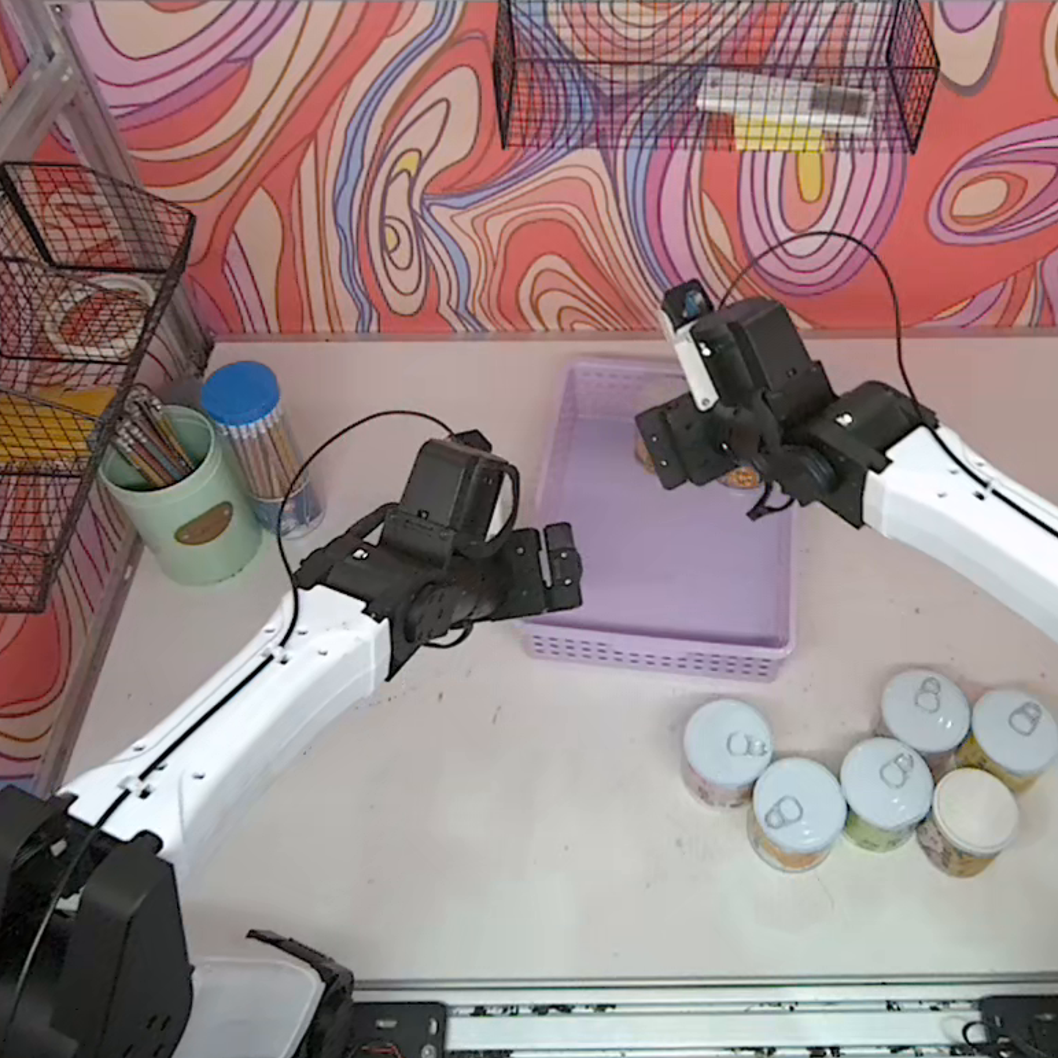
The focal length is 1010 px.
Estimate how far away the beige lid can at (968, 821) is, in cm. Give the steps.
Edge pixels: (943, 871), (992, 771)
Physical size: about 8.8 cm
Size in the image = sqrt((992 - 943)^2 + (871 - 771)^2) = 111 px
Distance = focal length * physical size / size in the image = 1010 * 8.8 / 111 = 80.1 cm
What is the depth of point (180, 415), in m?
0.956
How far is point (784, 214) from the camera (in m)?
1.143
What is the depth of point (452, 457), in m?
0.656
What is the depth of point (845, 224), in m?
1.149
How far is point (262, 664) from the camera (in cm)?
52.1
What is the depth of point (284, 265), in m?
1.183
